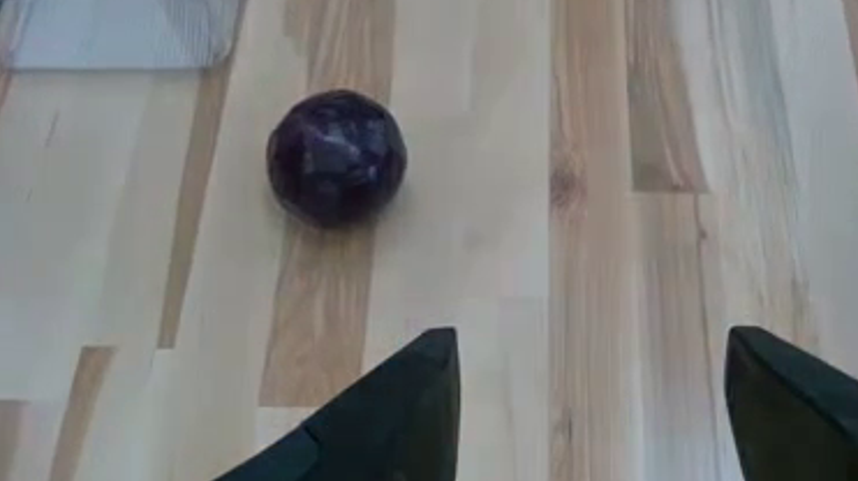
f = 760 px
Hey, if someone wanted to slide the dark purple round cabbage so it lines up with the gripper, would they push it right or left in the photo?

right

Does forward motion of 38 cm put the gripper's fingertips on the far side of the point level with the dark purple round cabbage?

Yes

